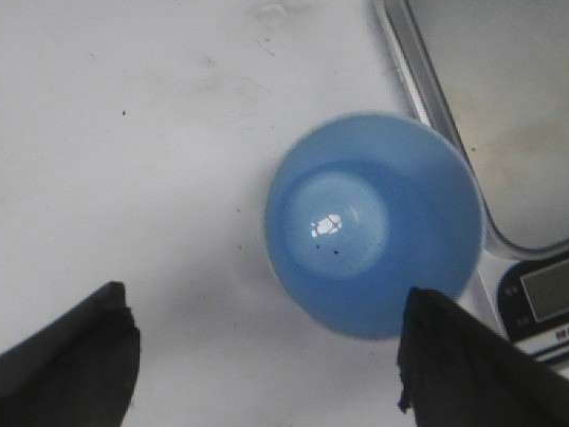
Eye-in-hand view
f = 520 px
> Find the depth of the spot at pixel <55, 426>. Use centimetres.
Its depth is about 8.2 centimetres.
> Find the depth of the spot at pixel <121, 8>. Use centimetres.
Its depth is about 25.7 centimetres.
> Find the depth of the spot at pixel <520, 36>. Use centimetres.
Its depth is about 22.9 centimetres.
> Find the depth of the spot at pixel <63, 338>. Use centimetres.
Its depth is about 8.6 centimetres.
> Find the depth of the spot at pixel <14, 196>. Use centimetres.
Its depth is about 24.7 centimetres.
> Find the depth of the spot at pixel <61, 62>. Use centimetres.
Its depth is about 25.3 centimetres.
